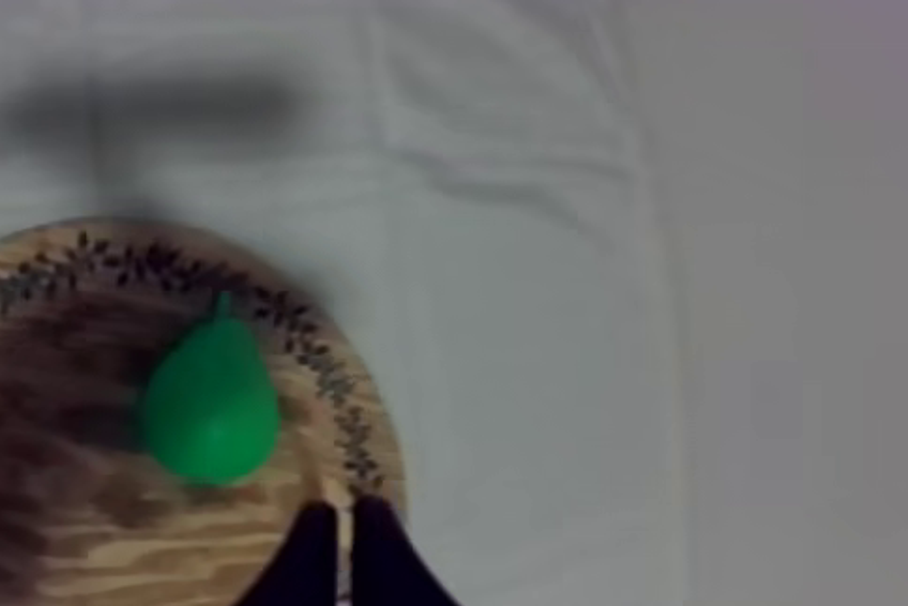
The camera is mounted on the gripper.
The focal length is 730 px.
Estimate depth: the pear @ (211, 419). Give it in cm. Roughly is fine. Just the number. 31
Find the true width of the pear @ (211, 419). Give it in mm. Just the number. 64
